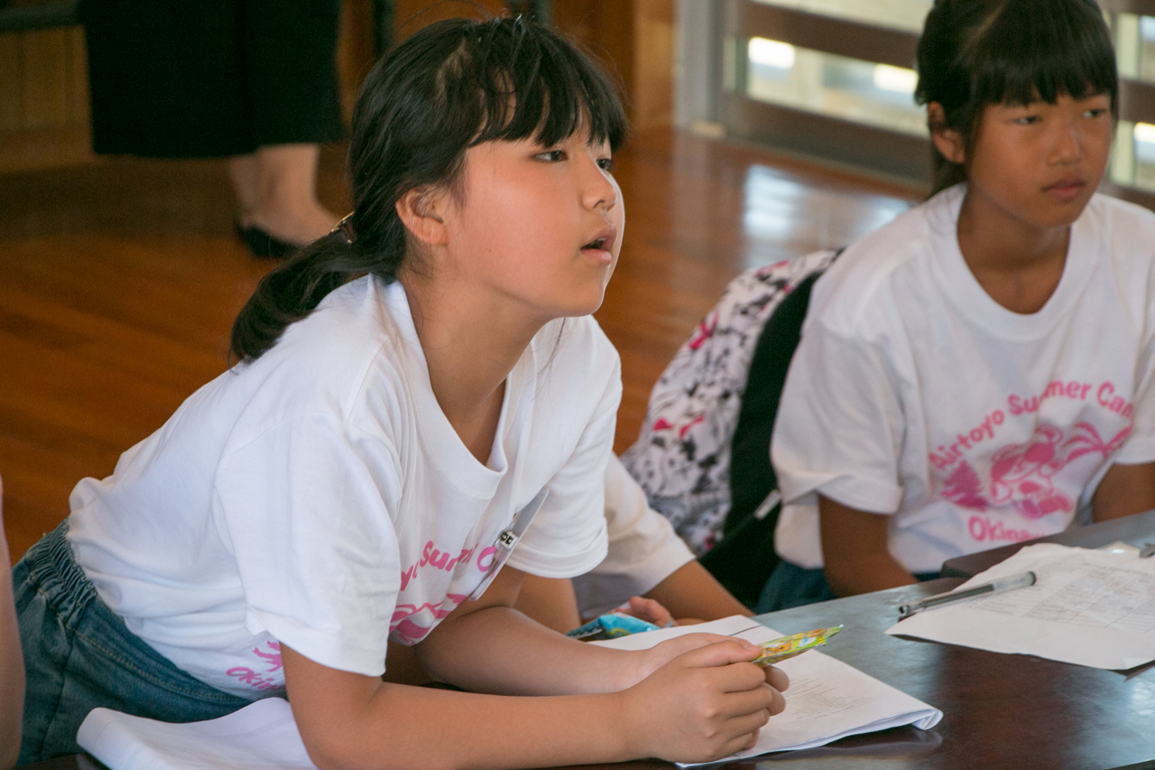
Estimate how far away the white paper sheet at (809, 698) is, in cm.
247.4
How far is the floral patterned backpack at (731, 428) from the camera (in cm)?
321.3
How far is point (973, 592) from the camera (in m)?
2.636
